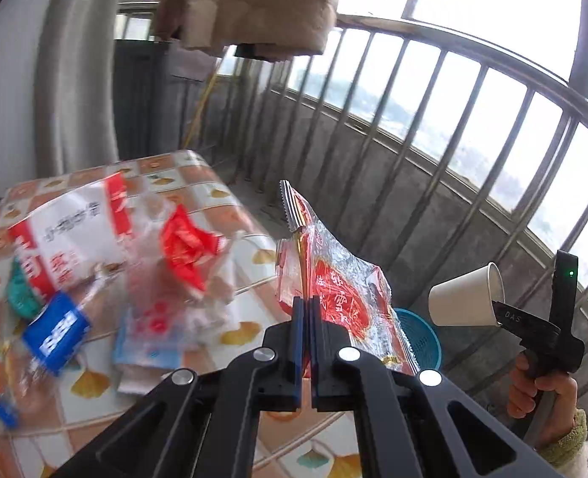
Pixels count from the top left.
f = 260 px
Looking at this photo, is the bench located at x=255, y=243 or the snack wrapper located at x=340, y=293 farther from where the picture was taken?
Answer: bench
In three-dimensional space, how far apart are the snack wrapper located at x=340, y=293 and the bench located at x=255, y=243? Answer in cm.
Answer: 29.3
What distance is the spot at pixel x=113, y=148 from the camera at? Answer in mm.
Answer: 762
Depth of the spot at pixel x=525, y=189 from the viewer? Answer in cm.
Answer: 58.0
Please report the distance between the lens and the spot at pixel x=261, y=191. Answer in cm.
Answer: 154.6
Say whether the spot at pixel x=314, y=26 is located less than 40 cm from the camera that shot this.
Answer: no
